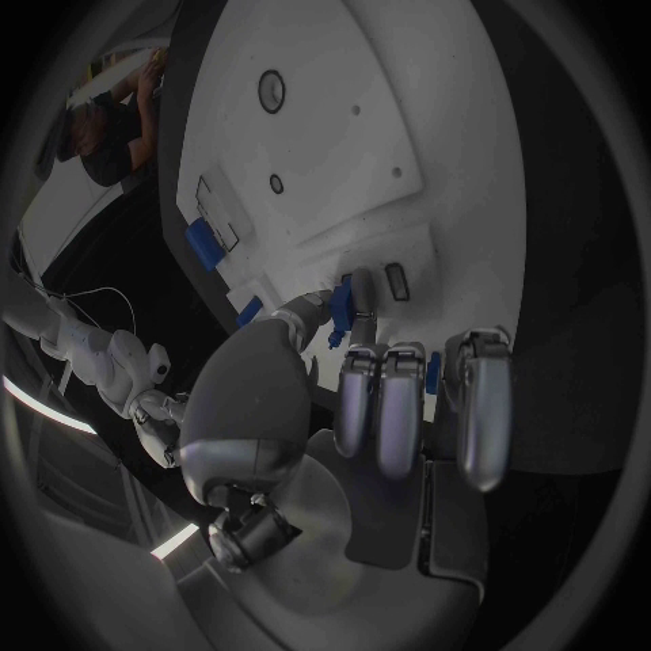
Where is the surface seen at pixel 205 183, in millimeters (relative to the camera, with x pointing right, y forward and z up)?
(-113, 125, 105)

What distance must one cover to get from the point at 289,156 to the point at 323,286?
0.09 meters

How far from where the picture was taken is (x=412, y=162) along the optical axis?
0.06 meters

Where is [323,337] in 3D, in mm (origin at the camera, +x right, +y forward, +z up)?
(-6, 219, -10)

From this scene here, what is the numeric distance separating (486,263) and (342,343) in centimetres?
15.4

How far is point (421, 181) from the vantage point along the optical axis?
0.213 feet

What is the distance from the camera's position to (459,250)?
0.259 feet

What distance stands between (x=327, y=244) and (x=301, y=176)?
0.04 meters

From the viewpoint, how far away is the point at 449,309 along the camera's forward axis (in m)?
0.10

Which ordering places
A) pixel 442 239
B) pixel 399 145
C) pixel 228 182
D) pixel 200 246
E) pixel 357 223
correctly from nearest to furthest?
pixel 399 145, pixel 442 239, pixel 357 223, pixel 228 182, pixel 200 246

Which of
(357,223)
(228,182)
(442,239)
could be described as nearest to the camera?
(442,239)

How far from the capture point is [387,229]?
9.8cm

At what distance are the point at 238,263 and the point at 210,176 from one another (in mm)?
114

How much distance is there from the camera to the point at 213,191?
0.429 ft

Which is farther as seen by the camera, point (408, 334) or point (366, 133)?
point (408, 334)

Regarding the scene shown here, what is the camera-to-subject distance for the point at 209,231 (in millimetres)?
204

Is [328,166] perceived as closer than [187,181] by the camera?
Yes

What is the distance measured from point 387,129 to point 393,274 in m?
0.07

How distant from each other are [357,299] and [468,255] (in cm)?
7.0

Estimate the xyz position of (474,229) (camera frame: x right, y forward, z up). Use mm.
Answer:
(72, 68, 38)

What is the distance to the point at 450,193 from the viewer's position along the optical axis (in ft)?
0.21

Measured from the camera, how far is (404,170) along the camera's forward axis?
65 mm

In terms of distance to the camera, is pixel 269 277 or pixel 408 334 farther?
pixel 269 277
